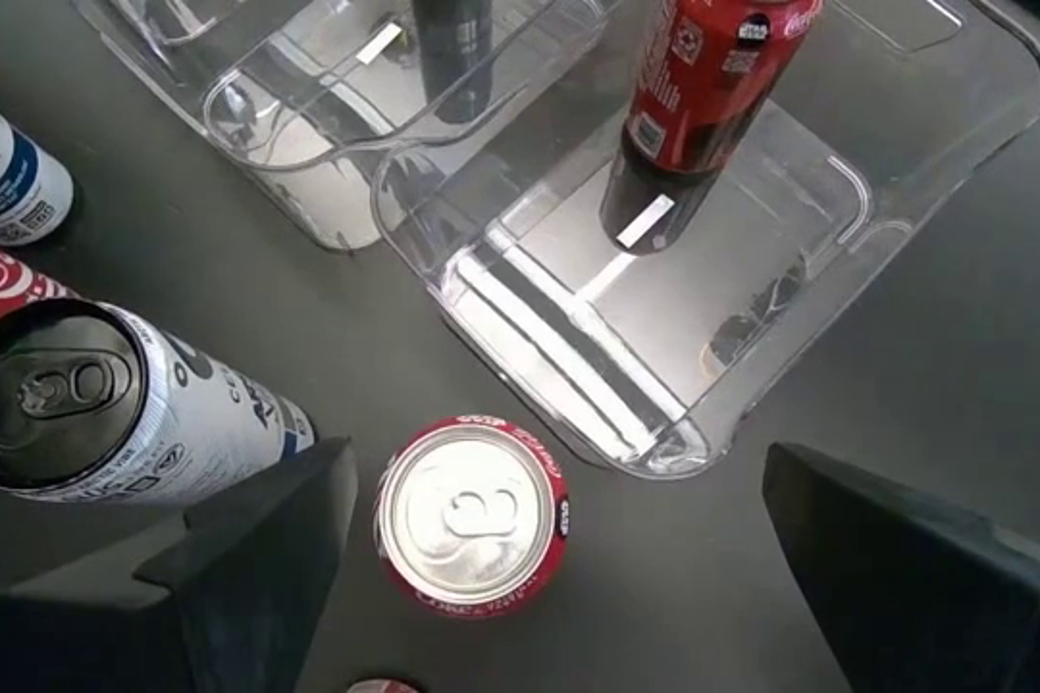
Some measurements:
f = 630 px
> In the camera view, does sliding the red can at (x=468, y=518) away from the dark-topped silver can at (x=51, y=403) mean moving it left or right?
Right.
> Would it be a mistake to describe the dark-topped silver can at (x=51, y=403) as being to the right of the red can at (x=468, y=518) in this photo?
Yes.
